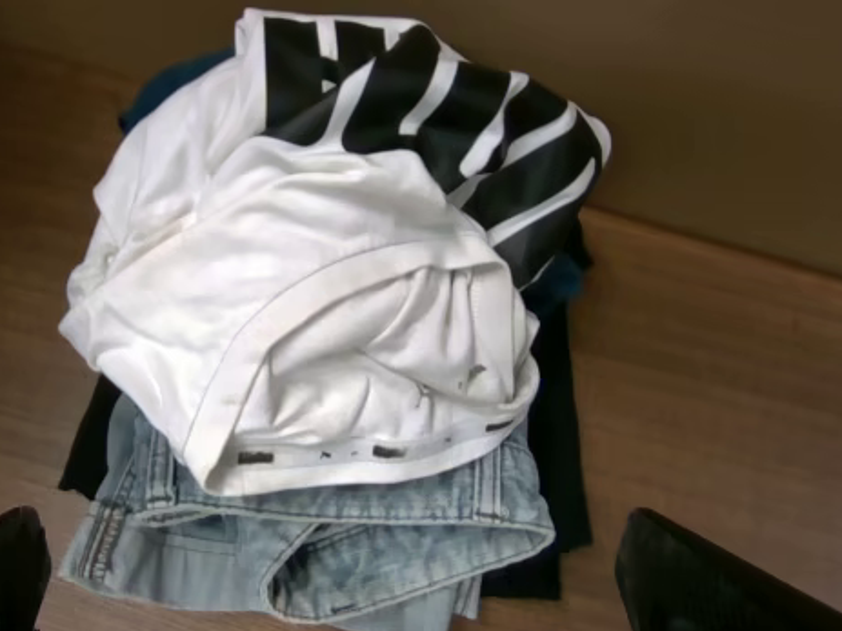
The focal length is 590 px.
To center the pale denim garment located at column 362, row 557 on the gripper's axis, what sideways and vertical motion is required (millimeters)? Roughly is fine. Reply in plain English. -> Roughly 13 mm right and 151 mm down.
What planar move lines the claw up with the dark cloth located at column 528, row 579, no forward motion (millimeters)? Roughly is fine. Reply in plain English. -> It needs 103 mm right and 187 mm down.
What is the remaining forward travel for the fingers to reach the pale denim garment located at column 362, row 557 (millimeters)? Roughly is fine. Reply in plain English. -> 136 mm.
